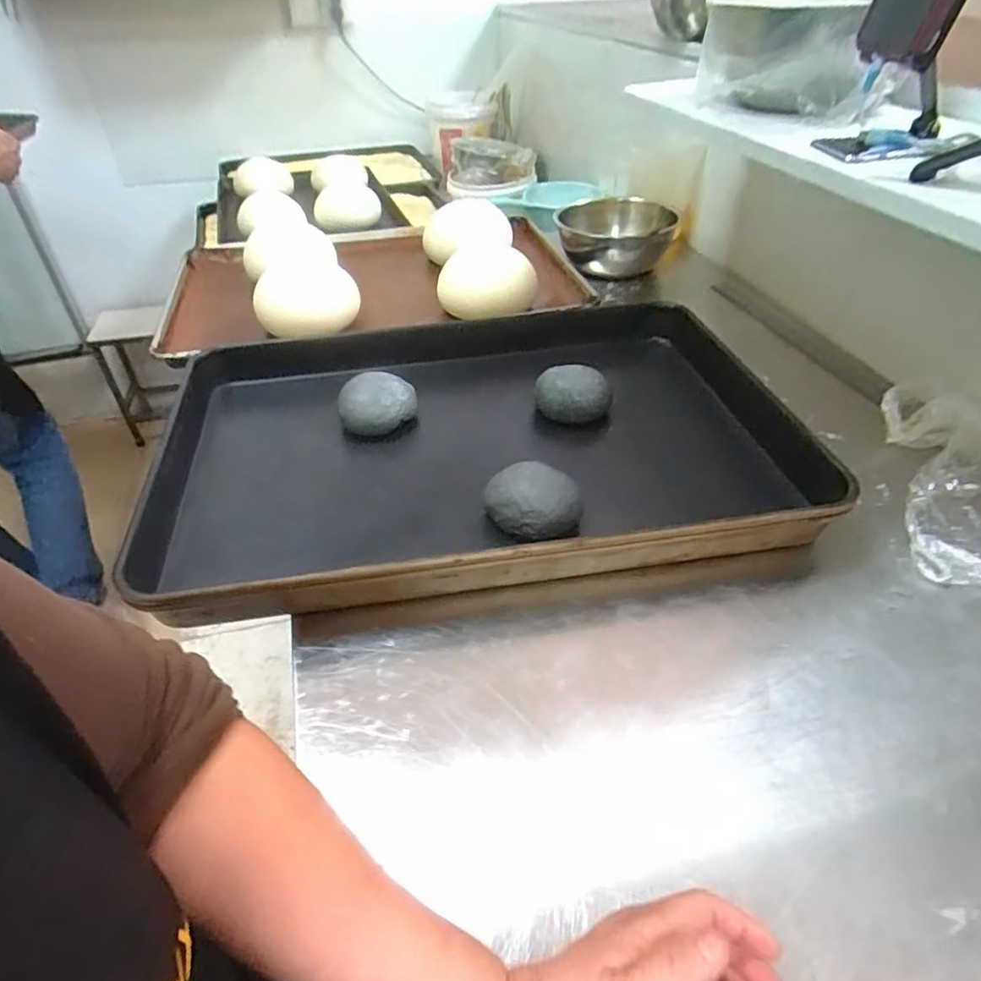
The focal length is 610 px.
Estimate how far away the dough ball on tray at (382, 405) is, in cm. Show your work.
Opposite edges: (337, 405), (417, 405)
Real size ≈ 8.7 cm
Size in pixels = 417 - 337 = 80 px
Distance from the camera = focal length × real size / size in pixels = 610 × 8.7 / 80 = 66.3 cm
